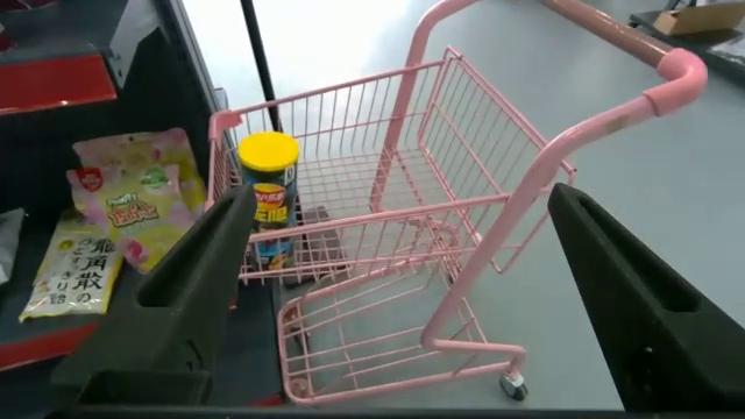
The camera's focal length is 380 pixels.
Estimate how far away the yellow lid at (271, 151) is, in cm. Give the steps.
Physical size ≈ 6.7 cm
Opposite edges: (238, 151), (298, 151)
Size in pixels = 298 - 238 = 60 px
Depth = focal length * physical size / size in pixels = 380 * 6.7 / 60 = 42.4 cm
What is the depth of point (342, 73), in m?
2.323
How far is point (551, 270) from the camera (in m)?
1.305
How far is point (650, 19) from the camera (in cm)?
238.4
